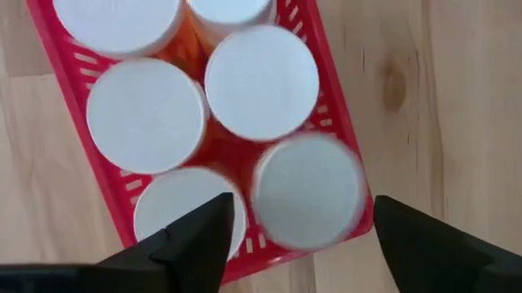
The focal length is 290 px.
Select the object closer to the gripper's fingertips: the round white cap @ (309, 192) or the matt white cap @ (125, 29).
the round white cap

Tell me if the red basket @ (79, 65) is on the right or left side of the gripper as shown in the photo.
left

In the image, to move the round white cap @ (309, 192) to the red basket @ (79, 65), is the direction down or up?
up

